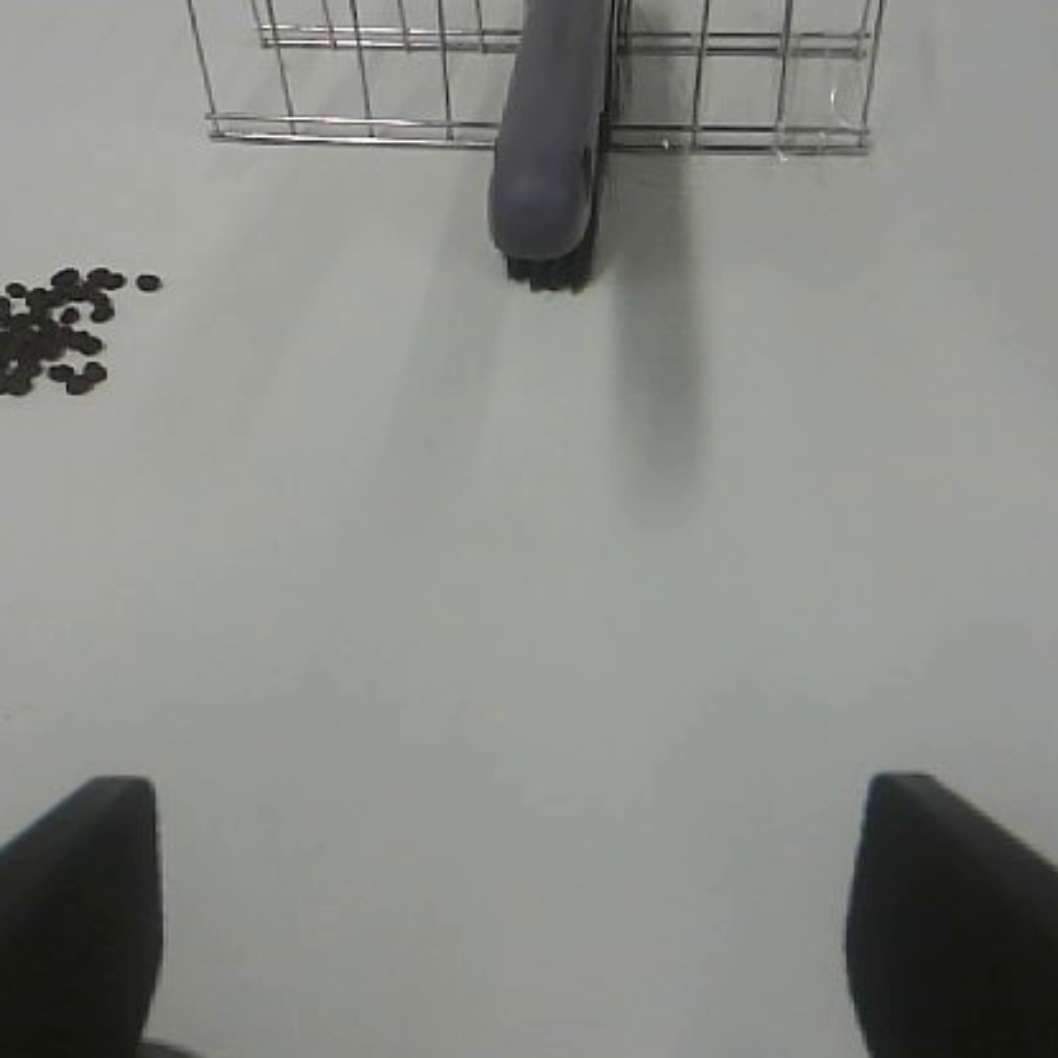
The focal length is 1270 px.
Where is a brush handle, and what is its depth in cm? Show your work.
Position in the image: (544, 172)
Edges: (505, 106), (599, 118)
Apparent size = √((599 - 505)² + (118 - 106)²) = 95 px
Physical size ≈ 2.7 cm
Distance from the camera = focal length · physical size / apparent size = 1270 · 2.7 / 95 = 36.1 cm
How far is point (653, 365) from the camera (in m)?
0.485
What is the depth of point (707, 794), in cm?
37.3
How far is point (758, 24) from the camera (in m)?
0.631
